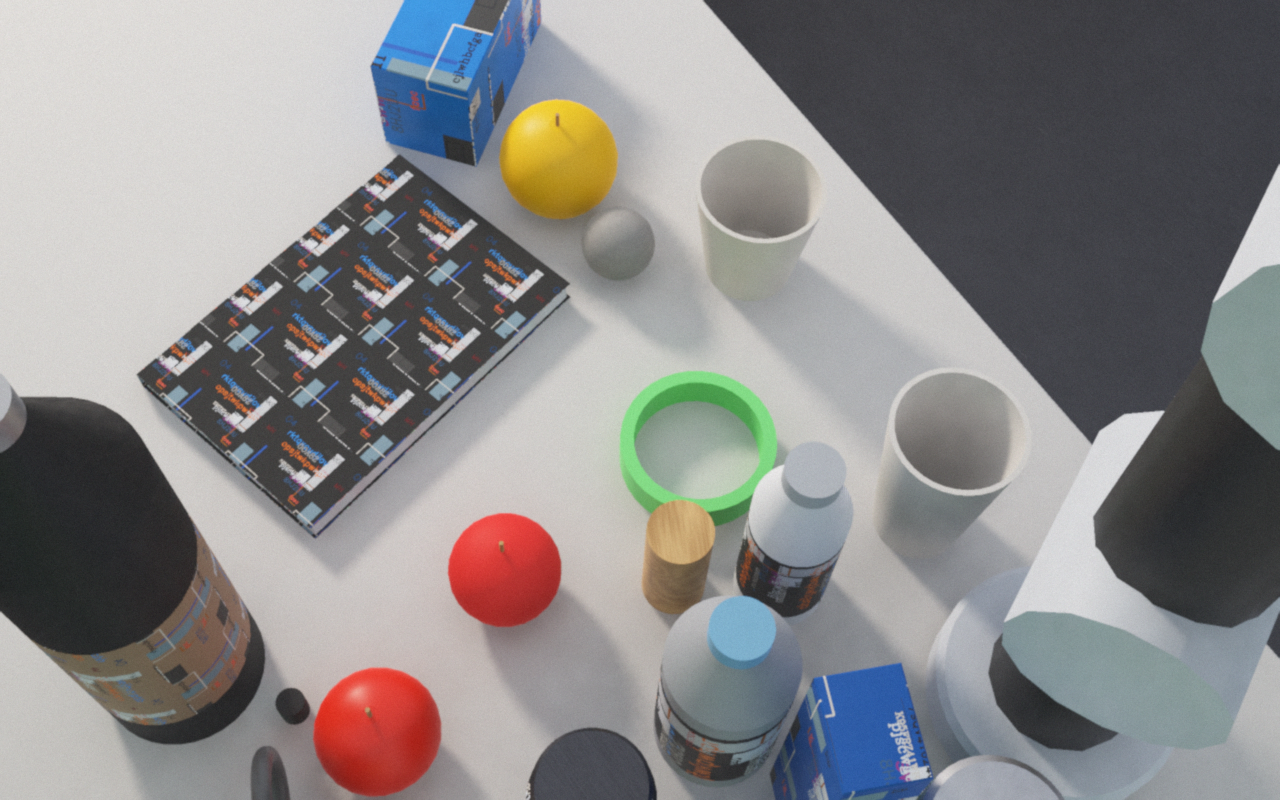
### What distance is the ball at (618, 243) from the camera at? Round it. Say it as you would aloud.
Eighty-eight centimetres.

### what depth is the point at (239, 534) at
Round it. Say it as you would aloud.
Eighty-three centimetres.

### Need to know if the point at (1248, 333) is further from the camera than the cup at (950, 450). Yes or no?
No.

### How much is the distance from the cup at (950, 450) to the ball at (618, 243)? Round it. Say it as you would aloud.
Twenty-four centimetres.

